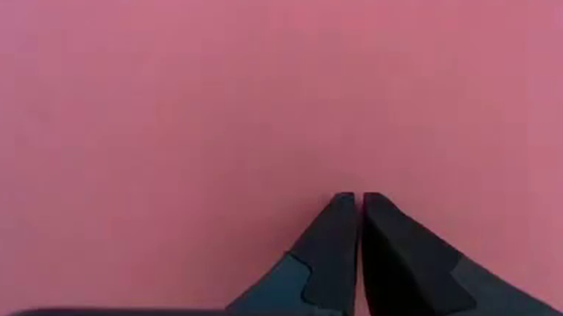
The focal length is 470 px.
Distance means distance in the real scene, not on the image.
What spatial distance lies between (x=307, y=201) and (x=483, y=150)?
4.2 cm

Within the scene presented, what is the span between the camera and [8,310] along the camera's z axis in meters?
0.104

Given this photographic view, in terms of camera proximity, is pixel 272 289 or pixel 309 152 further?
pixel 309 152

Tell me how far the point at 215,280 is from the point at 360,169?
0.038 m

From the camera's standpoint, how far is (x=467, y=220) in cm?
10.3

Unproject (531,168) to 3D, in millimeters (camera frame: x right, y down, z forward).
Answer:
(58, 2, 107)

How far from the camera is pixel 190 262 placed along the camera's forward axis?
97mm

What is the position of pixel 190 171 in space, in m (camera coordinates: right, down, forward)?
(-0.018, 0.003, 0.096)

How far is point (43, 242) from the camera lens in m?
0.092

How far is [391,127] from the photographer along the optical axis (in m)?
0.102

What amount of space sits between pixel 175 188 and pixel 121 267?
0.060ft

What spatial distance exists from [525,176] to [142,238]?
8.5 centimetres

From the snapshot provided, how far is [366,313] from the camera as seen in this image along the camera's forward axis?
9.1 centimetres

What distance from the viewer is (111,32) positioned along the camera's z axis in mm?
95

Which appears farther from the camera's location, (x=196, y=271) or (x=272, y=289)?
(x=196, y=271)

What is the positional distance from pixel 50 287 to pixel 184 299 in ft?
0.084

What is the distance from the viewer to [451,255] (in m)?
0.072

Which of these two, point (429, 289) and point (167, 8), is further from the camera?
point (167, 8)

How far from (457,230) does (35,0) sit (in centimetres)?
10.0

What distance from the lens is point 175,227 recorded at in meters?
0.096

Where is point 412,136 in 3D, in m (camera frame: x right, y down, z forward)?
(0.029, -0.005, 0.102)
